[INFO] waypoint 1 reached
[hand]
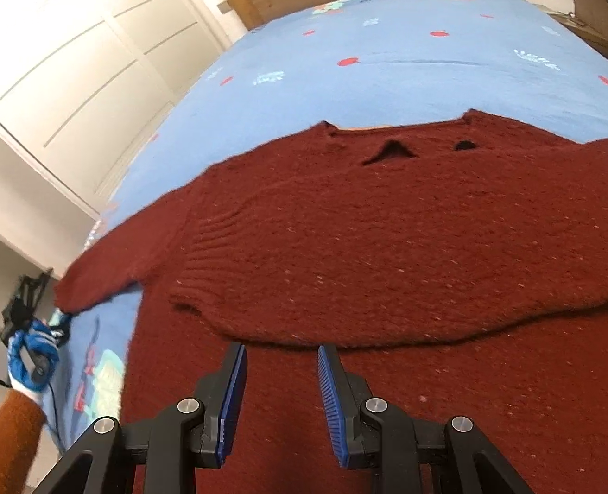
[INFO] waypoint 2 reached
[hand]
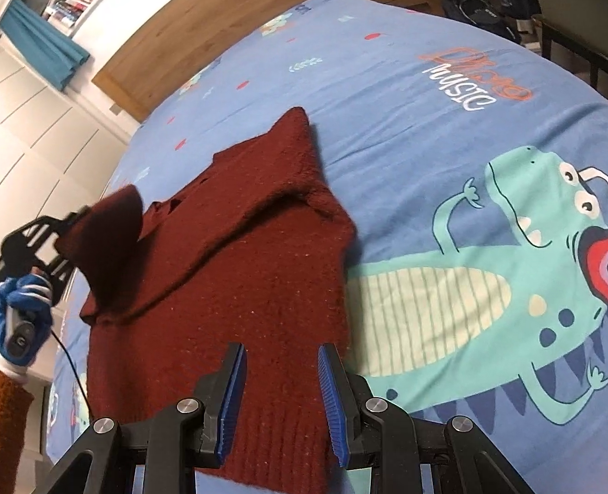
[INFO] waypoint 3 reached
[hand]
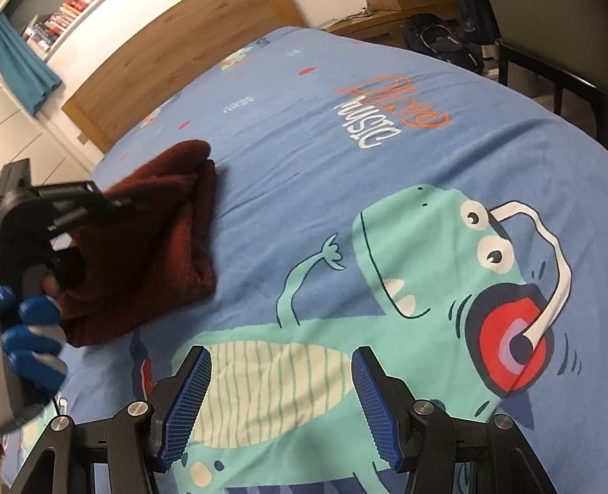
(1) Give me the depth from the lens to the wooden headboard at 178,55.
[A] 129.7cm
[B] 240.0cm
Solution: A
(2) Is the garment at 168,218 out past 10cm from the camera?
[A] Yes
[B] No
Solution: A
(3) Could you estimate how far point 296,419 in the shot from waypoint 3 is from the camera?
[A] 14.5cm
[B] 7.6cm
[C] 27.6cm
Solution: A
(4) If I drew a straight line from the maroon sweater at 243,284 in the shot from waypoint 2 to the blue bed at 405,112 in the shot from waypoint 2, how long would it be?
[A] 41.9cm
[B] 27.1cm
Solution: B
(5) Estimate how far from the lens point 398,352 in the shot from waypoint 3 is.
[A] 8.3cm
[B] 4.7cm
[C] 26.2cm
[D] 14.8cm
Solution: D
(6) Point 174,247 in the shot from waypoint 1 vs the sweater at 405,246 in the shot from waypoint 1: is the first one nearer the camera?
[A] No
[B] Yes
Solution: A
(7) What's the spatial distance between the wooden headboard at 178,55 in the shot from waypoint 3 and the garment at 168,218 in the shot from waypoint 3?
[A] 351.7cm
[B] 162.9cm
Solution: B
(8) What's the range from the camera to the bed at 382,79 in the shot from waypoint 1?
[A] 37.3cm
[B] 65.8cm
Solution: A
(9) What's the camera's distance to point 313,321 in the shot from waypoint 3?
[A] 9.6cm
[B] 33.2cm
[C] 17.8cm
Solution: C
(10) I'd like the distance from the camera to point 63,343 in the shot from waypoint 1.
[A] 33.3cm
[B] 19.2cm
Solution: A
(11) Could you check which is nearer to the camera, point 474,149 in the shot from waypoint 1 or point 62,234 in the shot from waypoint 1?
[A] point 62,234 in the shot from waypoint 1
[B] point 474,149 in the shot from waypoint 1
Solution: B
